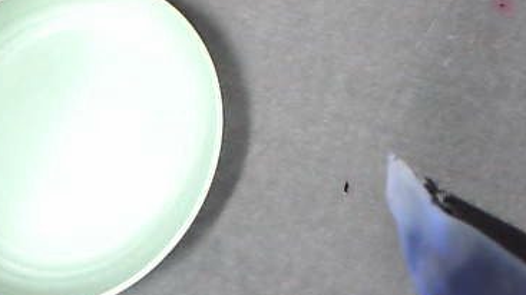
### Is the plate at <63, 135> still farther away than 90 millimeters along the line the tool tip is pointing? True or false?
true

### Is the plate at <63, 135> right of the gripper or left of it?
left

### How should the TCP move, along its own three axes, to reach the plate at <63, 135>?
left by 66 millimeters, down by 109 millimeters, forward by 231 millimeters

